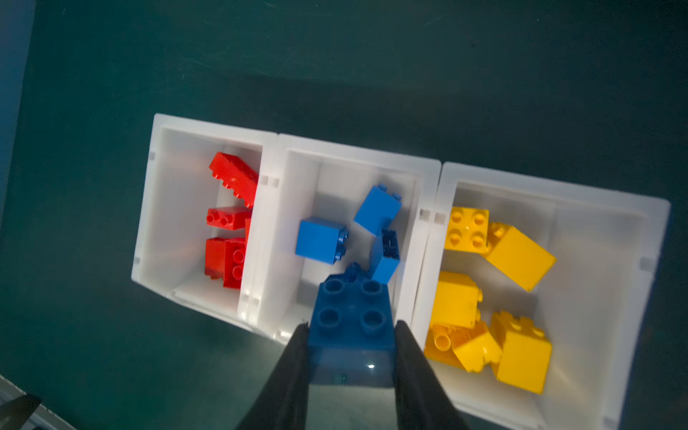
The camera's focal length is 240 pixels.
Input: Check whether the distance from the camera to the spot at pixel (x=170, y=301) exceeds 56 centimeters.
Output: nope
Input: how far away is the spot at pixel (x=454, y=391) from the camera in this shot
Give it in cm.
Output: about 19.3 centimeters
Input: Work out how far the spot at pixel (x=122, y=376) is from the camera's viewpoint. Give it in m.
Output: about 0.325 meters
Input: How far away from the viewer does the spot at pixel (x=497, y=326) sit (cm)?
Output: about 20.7 centimeters
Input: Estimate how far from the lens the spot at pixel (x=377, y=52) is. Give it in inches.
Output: about 9.7 inches
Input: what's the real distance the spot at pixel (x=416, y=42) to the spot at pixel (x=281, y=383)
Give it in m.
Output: about 0.274 meters
